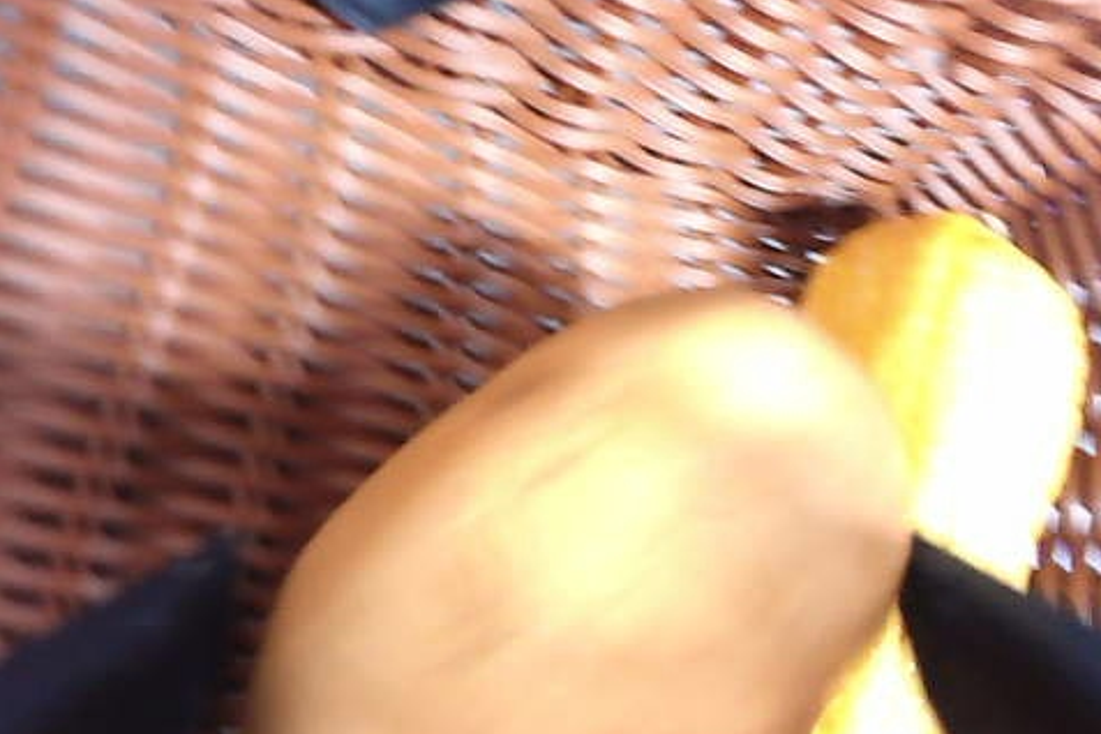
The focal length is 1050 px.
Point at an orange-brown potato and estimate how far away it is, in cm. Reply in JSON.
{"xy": [557, 649], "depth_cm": 9.8}
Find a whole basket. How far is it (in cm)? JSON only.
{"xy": [171, 238], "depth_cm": 17.9}
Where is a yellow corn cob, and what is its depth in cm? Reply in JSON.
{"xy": [968, 335], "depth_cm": 17.3}
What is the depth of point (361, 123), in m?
0.189
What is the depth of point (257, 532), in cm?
17.5
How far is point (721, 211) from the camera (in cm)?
20.7
